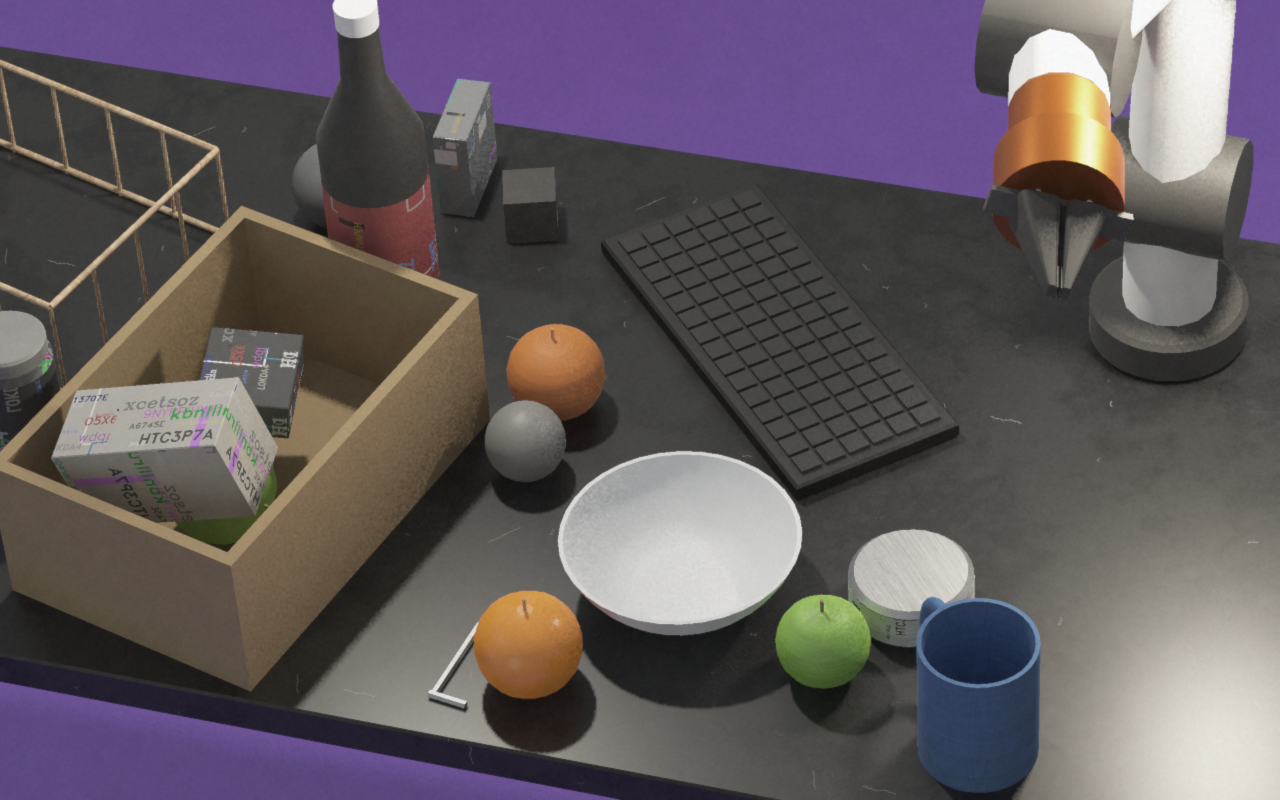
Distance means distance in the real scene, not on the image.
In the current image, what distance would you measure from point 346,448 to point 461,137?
37.2 centimetres

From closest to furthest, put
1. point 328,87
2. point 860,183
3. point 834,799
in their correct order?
point 834,799, point 860,183, point 328,87

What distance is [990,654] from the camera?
9.854 ft

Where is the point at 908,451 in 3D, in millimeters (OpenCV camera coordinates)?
(188, 36, 3211)

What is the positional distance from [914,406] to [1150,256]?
0.20m

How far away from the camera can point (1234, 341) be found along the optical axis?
3.25 m

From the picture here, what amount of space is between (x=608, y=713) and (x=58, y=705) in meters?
1.35

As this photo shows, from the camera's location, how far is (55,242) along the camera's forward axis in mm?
3427

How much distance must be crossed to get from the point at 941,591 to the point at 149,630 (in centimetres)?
53.5

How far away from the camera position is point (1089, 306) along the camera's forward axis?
3290mm

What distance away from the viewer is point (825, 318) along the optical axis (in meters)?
3.30

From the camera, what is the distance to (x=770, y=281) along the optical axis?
3333 millimetres

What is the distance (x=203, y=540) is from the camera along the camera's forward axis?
3.15m

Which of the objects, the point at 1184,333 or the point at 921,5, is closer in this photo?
the point at 1184,333

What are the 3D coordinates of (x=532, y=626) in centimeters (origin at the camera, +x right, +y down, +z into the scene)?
(-7.1, 14.9, 302.3)

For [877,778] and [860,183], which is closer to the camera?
[877,778]

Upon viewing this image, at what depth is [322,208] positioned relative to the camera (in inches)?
133.14

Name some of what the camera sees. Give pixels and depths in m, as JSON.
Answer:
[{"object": "can", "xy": [906, 581], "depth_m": 3.078}, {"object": "ball", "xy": [525, 441], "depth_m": 3.176}]
